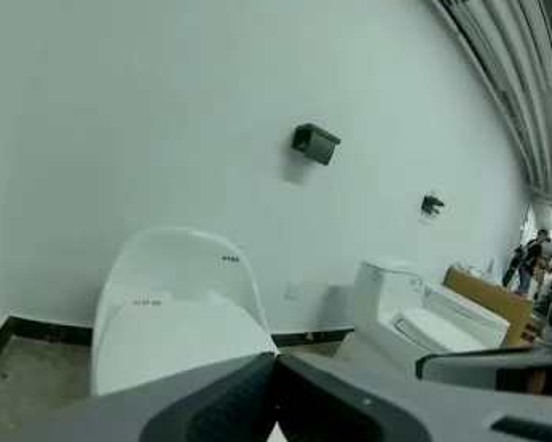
From where this photo was taken, how far away is point column 286, row 275? Answer in a sentence. Along the camera's viewing axis, point column 286, row 275 is 1150 millimetres out.
is point column 153, row 284 behind point column 374, row 107 depth-wise
True or false? False
is point column 74, row 270 further away than 320 millimetres from cam
True or false? True
Point column 457, row 206 further away than point column 348, row 120? True or false? True
What's the distance between point column 74, row 270 and point column 348, row 120? Answer in a sentence. As the crow flies, point column 74, row 270 to point column 348, row 120 is 1357 millimetres.
Estimate how far point column 153, row 284 lies from point column 286, row 275 in the physical scene. Answer in a sentence. Point column 286, row 275 and point column 153, row 284 are 691 millimetres apart.
